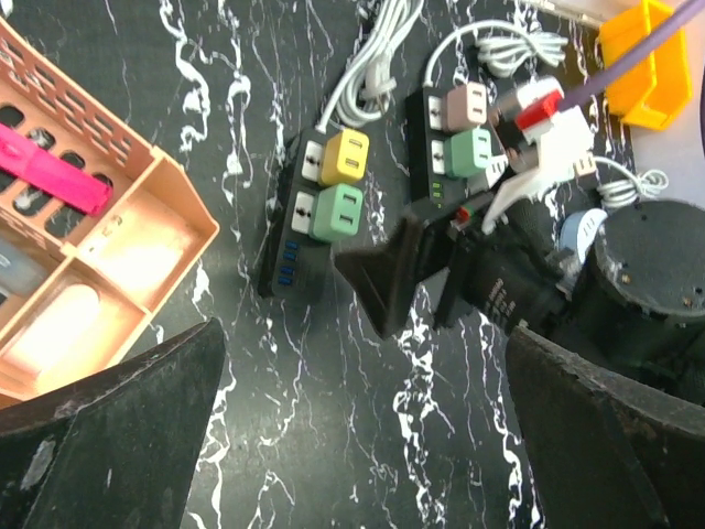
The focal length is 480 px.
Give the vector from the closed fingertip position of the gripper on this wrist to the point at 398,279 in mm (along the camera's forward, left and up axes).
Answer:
(139, -25, 10)

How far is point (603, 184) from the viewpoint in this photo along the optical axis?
0.721 meters

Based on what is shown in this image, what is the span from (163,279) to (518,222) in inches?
10.76

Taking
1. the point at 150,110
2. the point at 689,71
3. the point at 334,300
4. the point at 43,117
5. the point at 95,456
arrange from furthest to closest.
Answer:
the point at 689,71 → the point at 334,300 → the point at 150,110 → the point at 43,117 → the point at 95,456

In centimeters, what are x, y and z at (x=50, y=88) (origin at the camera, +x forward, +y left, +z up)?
(31.1, 19.5, 11.3)

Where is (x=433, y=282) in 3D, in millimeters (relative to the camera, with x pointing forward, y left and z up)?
(524, -90, -20)

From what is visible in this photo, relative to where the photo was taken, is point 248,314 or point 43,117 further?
point 248,314

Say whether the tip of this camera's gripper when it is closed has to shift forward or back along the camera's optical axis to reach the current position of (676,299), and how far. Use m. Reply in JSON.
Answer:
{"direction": "forward", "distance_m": 0.026}

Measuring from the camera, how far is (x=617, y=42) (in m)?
0.732

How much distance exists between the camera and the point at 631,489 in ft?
0.245

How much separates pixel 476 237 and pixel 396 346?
25.3 cm

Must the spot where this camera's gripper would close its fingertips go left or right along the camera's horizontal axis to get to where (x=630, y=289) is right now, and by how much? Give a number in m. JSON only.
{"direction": "right", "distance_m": 0.106}

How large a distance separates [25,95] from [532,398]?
386mm

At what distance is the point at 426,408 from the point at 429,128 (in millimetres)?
300

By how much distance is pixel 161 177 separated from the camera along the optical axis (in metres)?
0.343

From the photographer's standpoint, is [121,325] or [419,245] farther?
[121,325]

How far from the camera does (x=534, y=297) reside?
0.263 metres

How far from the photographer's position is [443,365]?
52.4 cm

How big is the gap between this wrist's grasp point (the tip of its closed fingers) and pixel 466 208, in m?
0.141

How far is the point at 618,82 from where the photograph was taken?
725mm

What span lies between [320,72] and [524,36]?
0.295 m

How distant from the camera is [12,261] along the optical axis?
0.322 metres

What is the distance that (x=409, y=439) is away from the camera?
1.609ft

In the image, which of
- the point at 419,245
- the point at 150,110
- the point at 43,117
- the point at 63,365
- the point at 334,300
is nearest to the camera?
the point at 419,245

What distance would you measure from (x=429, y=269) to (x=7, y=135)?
299 millimetres

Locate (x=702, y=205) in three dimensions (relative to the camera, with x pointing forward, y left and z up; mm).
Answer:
(739, -562, 95)

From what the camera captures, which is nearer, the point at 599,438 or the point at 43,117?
the point at 599,438
